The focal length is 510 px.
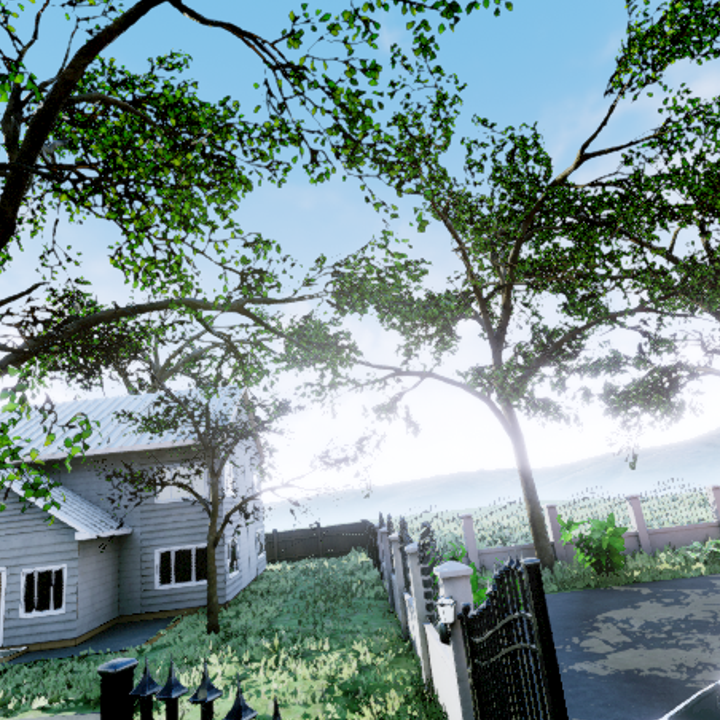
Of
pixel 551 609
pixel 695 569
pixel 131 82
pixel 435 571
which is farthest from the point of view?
pixel 695 569

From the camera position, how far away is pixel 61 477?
62.5ft

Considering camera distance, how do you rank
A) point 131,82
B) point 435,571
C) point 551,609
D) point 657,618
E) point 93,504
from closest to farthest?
point 435,571
point 131,82
point 657,618
point 551,609
point 93,504

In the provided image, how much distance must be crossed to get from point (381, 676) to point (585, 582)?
10004mm

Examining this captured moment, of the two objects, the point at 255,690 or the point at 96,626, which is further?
the point at 96,626

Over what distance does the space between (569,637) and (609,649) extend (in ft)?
3.74

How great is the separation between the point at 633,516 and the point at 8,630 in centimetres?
2167

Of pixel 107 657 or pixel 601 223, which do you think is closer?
pixel 107 657

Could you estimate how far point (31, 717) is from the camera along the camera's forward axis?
9885mm

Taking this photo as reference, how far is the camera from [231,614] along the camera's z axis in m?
16.9

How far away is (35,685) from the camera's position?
453 inches

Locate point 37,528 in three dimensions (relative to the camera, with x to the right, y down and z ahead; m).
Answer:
(-10.12, 5.28, 15.76)

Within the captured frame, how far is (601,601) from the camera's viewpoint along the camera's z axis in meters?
14.5

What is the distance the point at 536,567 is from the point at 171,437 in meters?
17.8

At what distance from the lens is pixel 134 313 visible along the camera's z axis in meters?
9.50

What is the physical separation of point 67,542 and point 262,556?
41.3ft

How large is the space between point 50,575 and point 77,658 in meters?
3.25

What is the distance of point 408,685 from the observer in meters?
9.44

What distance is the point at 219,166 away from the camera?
11853 mm

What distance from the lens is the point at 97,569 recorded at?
54.8ft

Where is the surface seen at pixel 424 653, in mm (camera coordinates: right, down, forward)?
(1164, 5340, 9180)

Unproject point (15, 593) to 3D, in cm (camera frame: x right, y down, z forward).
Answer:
(-1048, 710, 1522)

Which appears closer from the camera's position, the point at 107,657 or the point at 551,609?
the point at 107,657
